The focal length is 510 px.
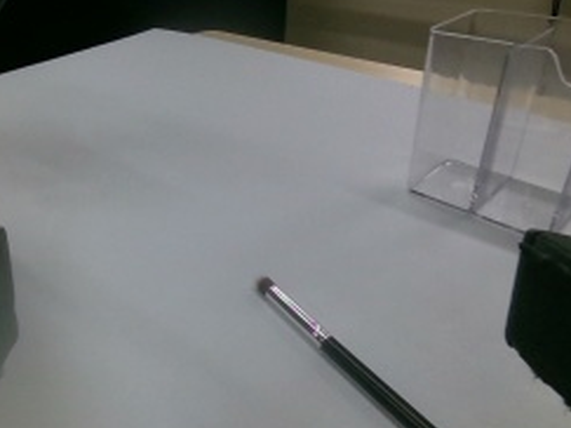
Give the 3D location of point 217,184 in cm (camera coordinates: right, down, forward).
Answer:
(-4.7, -2.0, 34.5)

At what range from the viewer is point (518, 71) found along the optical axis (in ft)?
0.871

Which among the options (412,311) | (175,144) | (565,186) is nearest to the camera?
(412,311)

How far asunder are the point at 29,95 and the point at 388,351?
442mm

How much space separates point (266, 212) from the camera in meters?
0.317

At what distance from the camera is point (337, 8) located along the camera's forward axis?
165.8cm

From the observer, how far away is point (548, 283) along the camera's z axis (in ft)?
0.292

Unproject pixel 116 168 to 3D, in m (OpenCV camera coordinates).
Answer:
(-0.125, -0.034, 0.363)

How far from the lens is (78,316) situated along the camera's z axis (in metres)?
0.239

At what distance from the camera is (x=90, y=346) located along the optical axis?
0.734 feet

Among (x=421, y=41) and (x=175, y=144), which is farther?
(x=421, y=41)

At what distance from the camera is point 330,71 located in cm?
53.5

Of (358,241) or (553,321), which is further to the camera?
(358,241)

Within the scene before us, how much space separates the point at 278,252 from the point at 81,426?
5.33 inches

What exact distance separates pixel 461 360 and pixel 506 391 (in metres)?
0.020

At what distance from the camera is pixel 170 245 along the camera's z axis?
288 millimetres

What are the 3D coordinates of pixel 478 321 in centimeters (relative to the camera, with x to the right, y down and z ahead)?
(8.6, 4.8, 24.6)

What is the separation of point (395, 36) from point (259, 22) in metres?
0.454

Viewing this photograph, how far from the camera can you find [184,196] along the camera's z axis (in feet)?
1.087

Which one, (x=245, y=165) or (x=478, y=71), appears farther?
(x=245, y=165)

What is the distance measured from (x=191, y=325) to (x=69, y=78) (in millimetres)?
404

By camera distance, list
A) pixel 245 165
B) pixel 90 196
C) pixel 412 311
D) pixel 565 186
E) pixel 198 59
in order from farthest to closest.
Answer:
pixel 198 59 > pixel 245 165 > pixel 90 196 > pixel 565 186 > pixel 412 311

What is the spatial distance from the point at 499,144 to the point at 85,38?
2.908ft
